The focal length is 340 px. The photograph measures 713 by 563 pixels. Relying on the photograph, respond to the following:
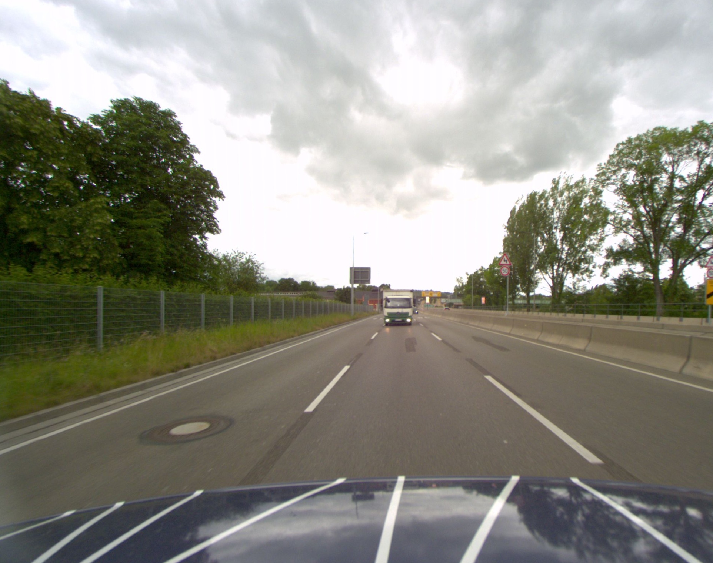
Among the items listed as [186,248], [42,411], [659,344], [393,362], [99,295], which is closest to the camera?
[42,411]

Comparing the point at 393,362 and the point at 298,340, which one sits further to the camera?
the point at 298,340

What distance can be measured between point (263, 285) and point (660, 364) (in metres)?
62.1

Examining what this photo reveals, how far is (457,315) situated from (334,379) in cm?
2712

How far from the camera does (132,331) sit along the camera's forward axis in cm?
1181

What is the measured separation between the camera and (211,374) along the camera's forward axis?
30.8ft

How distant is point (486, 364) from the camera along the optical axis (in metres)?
8.61

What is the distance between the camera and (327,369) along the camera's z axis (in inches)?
373

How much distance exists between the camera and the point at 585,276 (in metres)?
39.3

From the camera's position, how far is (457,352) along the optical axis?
10991 millimetres

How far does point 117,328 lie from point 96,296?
8.94ft

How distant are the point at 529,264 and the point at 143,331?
5042 cm

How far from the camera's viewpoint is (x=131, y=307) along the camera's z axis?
13.5 m

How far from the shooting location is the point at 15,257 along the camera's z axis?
1708cm

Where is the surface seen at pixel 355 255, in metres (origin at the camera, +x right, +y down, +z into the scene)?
(0.29, -3.21, 45.39)

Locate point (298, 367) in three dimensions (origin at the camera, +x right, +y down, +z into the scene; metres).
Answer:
(-1.58, 2.53, 9.92)

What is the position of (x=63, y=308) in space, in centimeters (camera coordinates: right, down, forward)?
(-828, 85, 1100)

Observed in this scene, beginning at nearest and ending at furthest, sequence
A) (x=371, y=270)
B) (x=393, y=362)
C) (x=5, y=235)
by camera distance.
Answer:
(x=393, y=362) → (x=5, y=235) → (x=371, y=270)

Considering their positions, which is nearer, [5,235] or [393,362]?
[393,362]

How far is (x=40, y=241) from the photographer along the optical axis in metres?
16.3

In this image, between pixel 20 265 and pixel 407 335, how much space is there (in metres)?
17.5

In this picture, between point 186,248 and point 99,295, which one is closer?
point 99,295

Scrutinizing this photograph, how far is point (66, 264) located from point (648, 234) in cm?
3898
